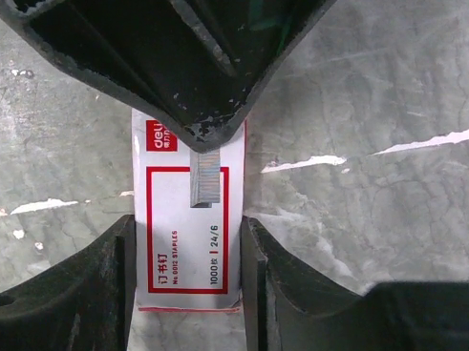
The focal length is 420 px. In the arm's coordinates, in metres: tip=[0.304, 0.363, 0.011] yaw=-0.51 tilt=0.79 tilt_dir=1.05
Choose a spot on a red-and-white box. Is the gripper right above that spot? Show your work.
Red-and-white box: pixel (186, 235)
Going straight down, the gripper lands at: (191, 227)
Gap right in the image: about -0.001 m
Gap up in the image: about 0.000 m
Image right, in the arm's axes = (cos(yaw), sin(yaw)) = (cos(-0.51), sin(-0.51)) = (0.873, -0.488)
Image up, in the arm's axes = (-sin(yaw), cos(yaw)) = (0.488, 0.873)
Move = gap right * image right + gap up * image up = -0.001 * (0.873, -0.488) + 0.000 * (0.488, 0.873) = (-0.001, 0.000) m
Target = tip + move = (0.304, 0.363) + (-0.001, 0.000) = (0.303, 0.363) m
Distance to move = sqrt((-0.001)^2 + 0.000^2) = 0.001 m
Lined up (within 0.02 m)? 0.001 < 0.02, so yes
